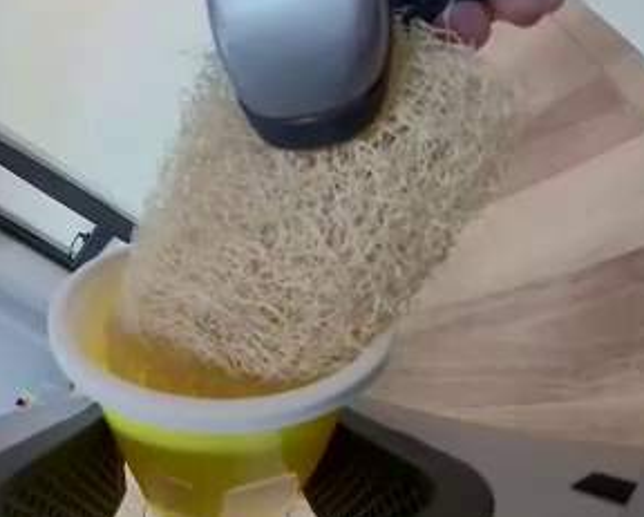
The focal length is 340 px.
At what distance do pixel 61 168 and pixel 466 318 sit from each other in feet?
5.356

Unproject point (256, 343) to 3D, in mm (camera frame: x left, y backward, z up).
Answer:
(12, -63, -16)

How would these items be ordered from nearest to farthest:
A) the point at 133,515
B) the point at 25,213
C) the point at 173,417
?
the point at 173,417 < the point at 133,515 < the point at 25,213

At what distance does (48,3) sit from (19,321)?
239.1 centimetres

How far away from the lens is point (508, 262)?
0.249m

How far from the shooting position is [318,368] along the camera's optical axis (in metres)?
0.068

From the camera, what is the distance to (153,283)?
60mm

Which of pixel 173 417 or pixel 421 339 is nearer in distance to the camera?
pixel 173 417

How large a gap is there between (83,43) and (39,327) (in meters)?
2.320

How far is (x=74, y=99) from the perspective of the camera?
896 mm

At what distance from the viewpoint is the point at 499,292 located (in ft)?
0.797

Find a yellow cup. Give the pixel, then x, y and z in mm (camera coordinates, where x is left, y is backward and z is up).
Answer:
(206, 426), at (15, -44, -24)

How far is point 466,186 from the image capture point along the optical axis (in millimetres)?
72

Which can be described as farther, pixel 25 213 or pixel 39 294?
pixel 39 294

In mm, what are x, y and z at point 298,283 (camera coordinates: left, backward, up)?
(5, -75, -5)

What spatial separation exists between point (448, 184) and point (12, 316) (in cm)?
298.8

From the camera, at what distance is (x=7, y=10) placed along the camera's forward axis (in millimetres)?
581

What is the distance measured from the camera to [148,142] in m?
1.066
